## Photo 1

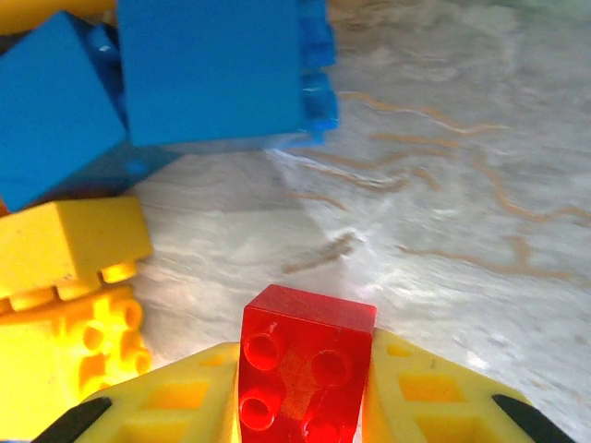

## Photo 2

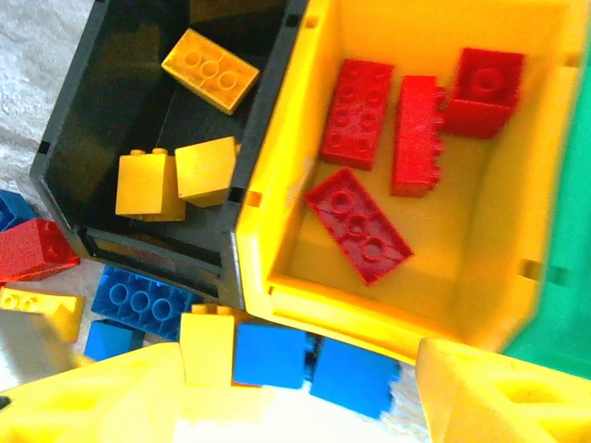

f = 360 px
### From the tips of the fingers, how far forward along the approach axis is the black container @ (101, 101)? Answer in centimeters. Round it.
It's 15 centimeters.

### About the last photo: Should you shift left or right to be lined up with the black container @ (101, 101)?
Confirmed: left.

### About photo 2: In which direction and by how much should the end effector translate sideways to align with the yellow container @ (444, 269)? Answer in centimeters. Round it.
9 centimeters right, approximately.

